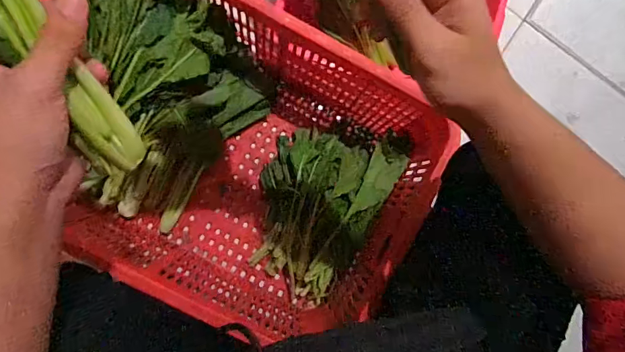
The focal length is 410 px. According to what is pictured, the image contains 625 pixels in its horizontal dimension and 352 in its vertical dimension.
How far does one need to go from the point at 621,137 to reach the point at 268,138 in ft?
2.583

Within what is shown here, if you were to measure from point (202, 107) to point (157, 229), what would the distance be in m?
0.247

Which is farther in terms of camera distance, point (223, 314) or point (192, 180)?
point (192, 180)

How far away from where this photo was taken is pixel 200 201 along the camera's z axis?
79.5 cm

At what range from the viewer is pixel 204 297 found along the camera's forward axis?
58.8 centimetres

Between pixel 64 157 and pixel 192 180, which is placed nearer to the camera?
pixel 64 157

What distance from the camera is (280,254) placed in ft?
2.421

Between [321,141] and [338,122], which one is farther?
[338,122]

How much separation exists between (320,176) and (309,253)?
0.449 feet

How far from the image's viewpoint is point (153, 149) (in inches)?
28.87

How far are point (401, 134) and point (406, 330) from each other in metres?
0.344

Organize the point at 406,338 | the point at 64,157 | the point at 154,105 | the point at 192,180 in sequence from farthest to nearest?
the point at 192,180
the point at 154,105
the point at 406,338
the point at 64,157

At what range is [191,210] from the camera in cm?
79.1

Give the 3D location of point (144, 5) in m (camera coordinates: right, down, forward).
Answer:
(-0.253, -0.258, 0.622)

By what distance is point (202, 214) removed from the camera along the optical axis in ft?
2.607

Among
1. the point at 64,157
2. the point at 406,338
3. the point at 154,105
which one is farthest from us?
the point at 154,105

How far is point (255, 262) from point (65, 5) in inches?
23.92

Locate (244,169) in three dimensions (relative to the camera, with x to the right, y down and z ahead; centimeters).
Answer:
(-13.3, -1.3, 80.7)

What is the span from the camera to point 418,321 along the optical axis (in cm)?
56.8

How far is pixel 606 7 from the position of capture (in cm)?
99.3

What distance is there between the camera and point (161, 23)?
643 millimetres

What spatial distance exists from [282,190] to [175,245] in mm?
231

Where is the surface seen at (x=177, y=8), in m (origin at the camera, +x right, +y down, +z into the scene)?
(-0.207, -0.257, 0.630)
